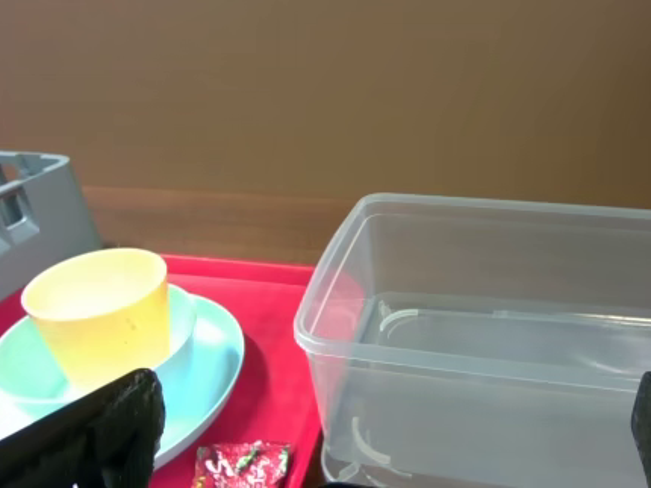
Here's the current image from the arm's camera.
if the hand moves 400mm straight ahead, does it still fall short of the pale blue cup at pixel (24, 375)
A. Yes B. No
B.
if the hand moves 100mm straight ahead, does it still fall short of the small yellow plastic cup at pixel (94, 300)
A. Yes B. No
A.
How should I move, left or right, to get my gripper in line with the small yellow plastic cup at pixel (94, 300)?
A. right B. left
B.
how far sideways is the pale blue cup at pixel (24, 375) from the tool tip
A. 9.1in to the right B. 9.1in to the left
B.
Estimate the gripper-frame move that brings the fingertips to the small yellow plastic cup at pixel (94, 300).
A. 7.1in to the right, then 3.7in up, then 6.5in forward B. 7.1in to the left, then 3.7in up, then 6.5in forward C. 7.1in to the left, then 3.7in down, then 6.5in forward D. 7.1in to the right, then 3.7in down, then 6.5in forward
C.
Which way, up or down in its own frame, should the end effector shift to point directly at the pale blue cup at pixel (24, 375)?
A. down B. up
A.
